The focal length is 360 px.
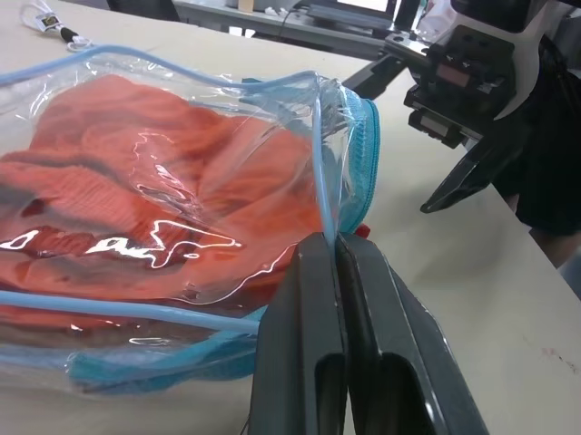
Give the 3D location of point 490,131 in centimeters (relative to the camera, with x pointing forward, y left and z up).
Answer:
(19.9, -11.2, 4.9)

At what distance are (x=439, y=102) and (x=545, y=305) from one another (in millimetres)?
131

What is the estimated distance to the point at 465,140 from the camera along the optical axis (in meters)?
0.23

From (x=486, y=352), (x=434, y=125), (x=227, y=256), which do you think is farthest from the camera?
(x=434, y=125)

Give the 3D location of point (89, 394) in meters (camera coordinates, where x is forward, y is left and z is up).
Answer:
(0.109, 0.062, -0.054)

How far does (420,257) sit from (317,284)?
158 millimetres

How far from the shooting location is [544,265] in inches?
9.00

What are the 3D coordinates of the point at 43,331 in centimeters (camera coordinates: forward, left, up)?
(10.8, 7.5, -3.4)

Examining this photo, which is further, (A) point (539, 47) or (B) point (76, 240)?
(A) point (539, 47)

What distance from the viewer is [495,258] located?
0.22 meters

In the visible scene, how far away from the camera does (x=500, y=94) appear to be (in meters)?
0.19

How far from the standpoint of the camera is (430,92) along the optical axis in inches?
8.42

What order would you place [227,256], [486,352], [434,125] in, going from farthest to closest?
[434,125], [486,352], [227,256]

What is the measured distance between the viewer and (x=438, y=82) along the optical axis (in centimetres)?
20.8

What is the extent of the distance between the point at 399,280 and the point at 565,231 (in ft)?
3.59

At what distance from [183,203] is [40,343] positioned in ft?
0.22

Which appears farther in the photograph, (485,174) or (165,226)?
(485,174)

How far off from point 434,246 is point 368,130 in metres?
0.12

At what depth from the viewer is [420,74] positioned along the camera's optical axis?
0.704 feet

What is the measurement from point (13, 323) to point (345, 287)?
0.343 feet

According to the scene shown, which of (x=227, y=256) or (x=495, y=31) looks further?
(x=495, y=31)

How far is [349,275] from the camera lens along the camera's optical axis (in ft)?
0.24

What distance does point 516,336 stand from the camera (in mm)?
174
